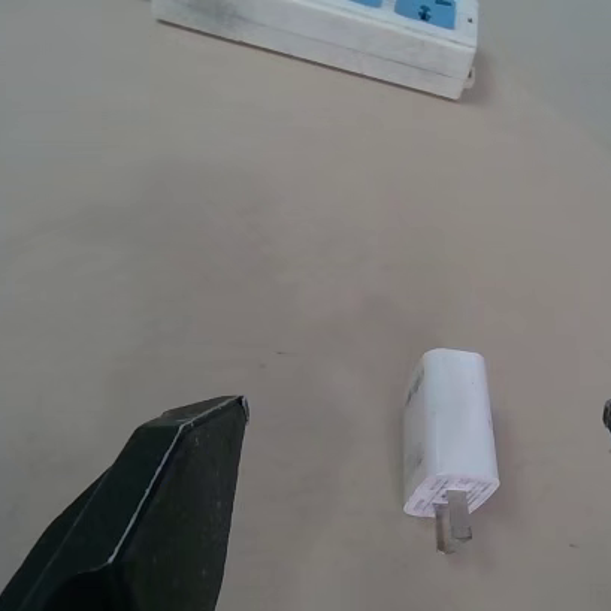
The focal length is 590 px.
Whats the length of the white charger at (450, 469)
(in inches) 2.5in
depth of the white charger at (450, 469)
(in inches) 6.9in
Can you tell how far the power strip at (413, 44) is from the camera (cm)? 30.1cm
